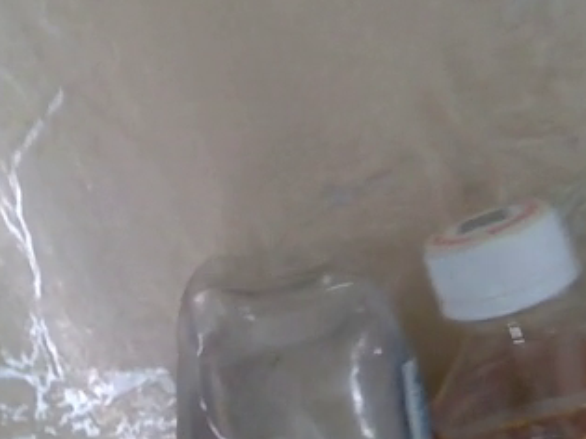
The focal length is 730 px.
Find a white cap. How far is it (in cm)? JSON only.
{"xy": [508, 257], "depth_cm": 15.1}
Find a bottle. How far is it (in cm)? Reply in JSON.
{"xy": [306, 434], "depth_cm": 15.4}
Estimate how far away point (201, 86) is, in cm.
18.9
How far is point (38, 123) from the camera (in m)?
0.193
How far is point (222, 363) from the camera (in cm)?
15.2
